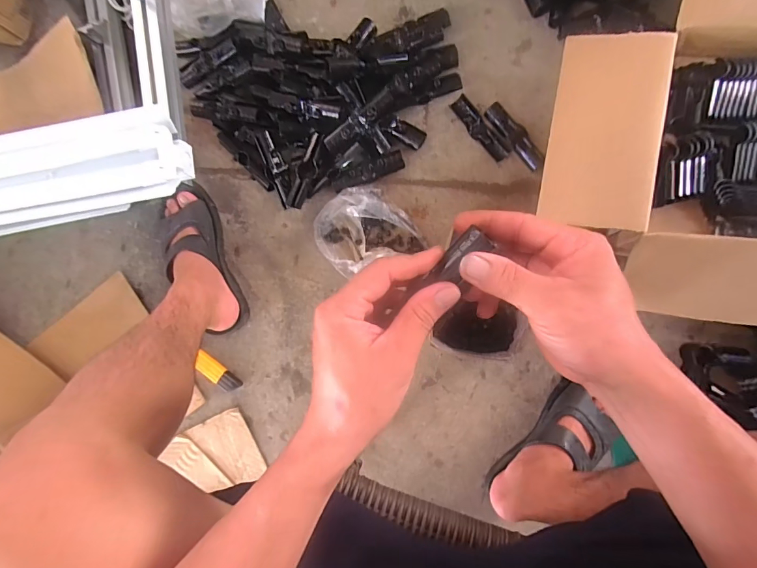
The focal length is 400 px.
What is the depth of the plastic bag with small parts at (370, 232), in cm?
67.6
